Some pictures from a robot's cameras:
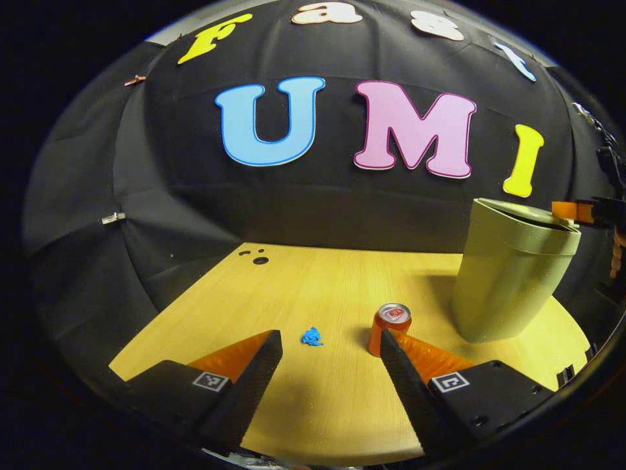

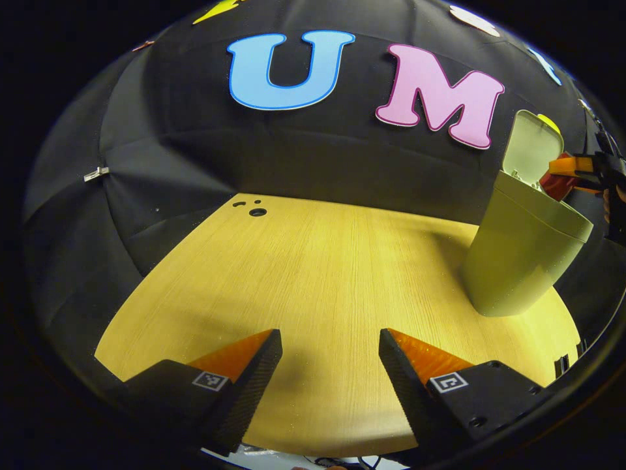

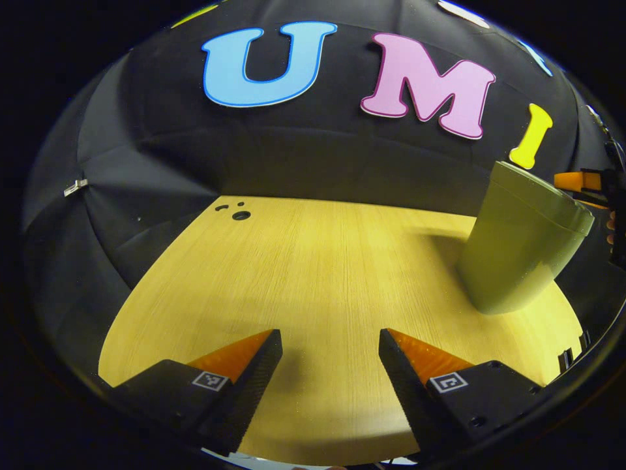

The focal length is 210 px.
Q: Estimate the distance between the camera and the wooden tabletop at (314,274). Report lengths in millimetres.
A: 402
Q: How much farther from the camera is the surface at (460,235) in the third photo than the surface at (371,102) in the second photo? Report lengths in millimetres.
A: 139
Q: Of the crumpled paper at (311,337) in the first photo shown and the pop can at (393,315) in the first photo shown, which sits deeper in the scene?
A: crumpled paper
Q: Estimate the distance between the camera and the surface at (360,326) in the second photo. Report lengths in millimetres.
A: 306
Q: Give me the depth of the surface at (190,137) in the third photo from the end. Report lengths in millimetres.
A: 574
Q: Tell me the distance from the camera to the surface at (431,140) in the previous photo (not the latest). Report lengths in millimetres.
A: 452
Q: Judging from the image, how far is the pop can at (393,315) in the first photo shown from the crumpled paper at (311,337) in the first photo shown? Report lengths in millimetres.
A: 165
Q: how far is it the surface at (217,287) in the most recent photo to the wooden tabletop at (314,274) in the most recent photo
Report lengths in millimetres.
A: 193
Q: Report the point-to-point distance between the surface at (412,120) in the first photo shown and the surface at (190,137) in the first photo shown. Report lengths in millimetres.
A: 720
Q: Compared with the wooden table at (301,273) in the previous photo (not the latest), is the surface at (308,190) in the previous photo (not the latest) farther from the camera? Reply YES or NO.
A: YES
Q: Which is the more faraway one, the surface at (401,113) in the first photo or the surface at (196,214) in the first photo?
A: surface at (196,214) in the first photo
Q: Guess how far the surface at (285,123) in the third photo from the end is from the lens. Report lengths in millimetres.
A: 526
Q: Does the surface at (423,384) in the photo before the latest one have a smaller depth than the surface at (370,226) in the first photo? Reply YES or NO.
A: YES
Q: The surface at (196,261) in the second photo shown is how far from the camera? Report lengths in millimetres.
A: 423
